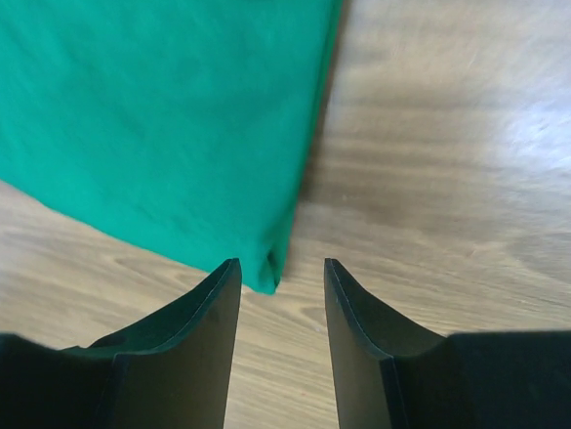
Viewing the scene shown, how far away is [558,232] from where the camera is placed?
0.452 ft

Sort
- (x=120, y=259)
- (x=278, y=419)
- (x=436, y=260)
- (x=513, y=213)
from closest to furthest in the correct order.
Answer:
(x=513, y=213), (x=436, y=260), (x=120, y=259), (x=278, y=419)

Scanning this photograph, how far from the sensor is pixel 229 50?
137 mm

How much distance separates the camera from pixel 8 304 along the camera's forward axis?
0.349 m

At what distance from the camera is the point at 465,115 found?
0.128 metres

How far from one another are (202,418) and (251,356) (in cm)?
17.5

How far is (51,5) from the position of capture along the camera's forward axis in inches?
6.06

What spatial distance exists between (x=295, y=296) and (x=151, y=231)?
82 mm

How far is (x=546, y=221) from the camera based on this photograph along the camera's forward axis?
0.137m

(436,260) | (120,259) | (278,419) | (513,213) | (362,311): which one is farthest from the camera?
(278,419)

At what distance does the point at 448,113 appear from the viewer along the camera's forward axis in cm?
13.0

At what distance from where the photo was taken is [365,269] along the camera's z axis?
18.0 centimetres

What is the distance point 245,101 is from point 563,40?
10.2cm

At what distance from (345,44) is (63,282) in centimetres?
27.0

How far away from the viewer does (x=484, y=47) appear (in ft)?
0.379

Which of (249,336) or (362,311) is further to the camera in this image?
(249,336)

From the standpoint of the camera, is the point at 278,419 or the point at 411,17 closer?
the point at 411,17

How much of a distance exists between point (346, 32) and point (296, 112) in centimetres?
3.2

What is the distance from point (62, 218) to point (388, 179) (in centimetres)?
20.6

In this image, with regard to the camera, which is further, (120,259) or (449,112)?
(120,259)

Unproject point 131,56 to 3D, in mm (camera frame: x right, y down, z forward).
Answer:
(-61, -62, 152)

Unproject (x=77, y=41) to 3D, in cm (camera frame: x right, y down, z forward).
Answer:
(-8.5, -7.0, 15.7)

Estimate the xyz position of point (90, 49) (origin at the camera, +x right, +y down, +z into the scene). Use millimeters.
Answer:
(-79, -67, 157)
